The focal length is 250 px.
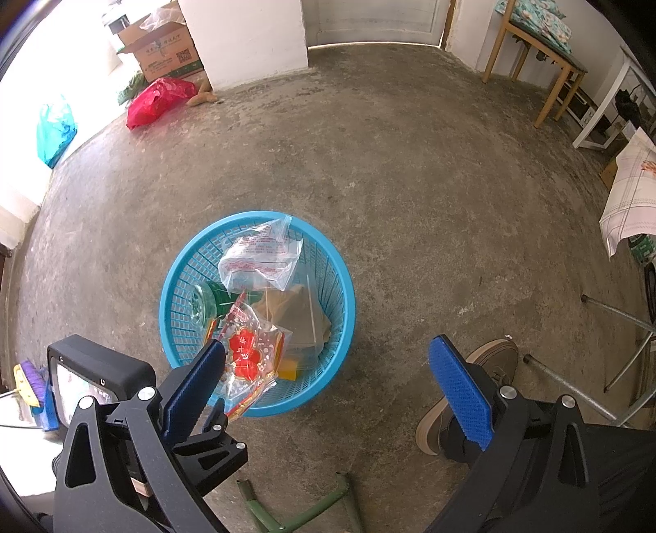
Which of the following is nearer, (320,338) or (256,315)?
(256,315)

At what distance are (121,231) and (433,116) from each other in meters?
1.10

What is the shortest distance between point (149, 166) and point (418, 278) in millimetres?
935

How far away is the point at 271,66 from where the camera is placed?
782mm

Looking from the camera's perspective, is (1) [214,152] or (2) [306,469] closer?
(2) [306,469]

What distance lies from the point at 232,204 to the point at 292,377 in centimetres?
45.8

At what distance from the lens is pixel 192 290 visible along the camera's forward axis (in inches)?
13.28

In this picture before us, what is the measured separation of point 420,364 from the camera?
0.46 metres

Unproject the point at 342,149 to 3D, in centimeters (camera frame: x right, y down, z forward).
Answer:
(4.6, -33.2, 64.4)

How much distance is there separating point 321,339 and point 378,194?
38.9 centimetres

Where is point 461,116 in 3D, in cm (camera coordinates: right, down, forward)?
(49.2, -55.5, 69.7)

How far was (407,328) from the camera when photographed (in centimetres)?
48.9

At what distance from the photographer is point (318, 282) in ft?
1.26

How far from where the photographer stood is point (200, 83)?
0.82 meters

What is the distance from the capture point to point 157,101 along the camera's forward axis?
2.355 feet

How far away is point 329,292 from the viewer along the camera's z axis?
38.5cm

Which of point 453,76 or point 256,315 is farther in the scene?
point 453,76

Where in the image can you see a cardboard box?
[162, 53]

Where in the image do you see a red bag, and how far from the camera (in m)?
[156,101], 0.711 m
